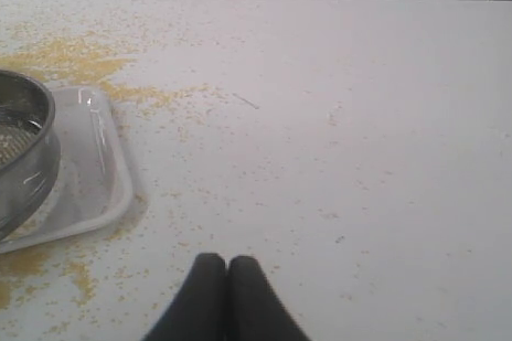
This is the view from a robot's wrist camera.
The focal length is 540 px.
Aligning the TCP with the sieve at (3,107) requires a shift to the left.
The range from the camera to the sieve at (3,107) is 44.8 cm.
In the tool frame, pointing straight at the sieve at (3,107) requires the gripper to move down.
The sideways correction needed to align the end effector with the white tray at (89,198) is 9.5 cm to the left.
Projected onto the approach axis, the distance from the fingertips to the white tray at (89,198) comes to 25.3 cm.
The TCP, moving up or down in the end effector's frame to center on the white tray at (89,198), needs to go 9.7 cm down.
